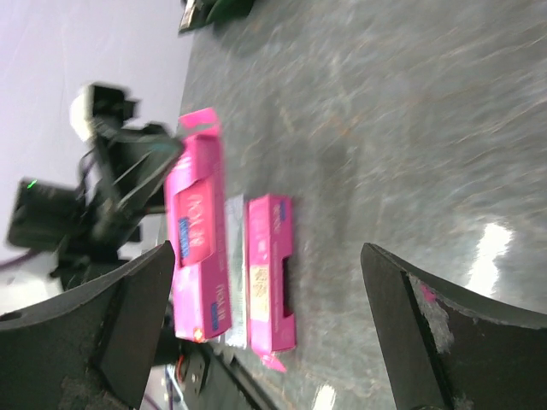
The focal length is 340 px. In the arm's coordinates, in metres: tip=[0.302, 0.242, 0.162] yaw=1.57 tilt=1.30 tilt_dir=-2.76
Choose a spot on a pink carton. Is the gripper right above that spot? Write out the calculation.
Pink carton: pixel (194, 184)
Going straight down, the gripper lands at: (434, 264)
Error right in the image: about -0.118 m
Error up in the image: about 0.065 m
Image right, in the arm's axes = (cos(yaw), sin(yaw)) = (cos(1.57), sin(1.57)) = (0.001, 1.000)
Image up, in the arm's axes = (-sin(yaw), cos(yaw)) = (-1.000, 0.001)
Move = error right * image right + error up * image up = -0.118 * (0.001, 1.000) + 0.065 * (-1.000, 0.001) = (-0.065, -0.118) m
Target = tip + move = (0.302, 0.242) + (-0.065, -0.118) = (0.237, 0.124) m
Length of the move = sqrt((-0.065)^2 + (-0.118)^2) = 0.135 m
Lined up (within 0.02 m)? 0.135 >= 0.02, so no
